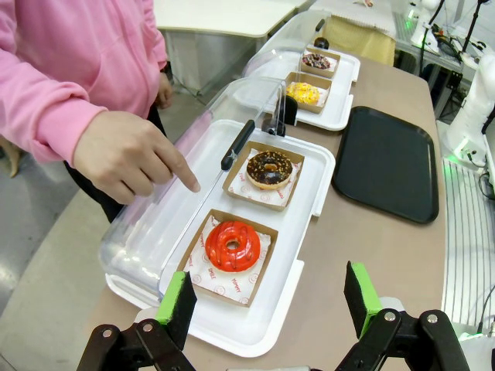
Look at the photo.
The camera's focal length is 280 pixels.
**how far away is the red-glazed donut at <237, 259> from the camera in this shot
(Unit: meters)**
0.442 m

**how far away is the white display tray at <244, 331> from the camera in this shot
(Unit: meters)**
0.407 m

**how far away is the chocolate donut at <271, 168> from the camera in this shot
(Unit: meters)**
0.572 m

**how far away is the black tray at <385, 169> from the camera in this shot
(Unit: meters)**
0.610 m

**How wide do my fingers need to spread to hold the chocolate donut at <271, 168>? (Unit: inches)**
3.7 in

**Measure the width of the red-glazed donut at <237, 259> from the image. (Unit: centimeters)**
9.1 cm

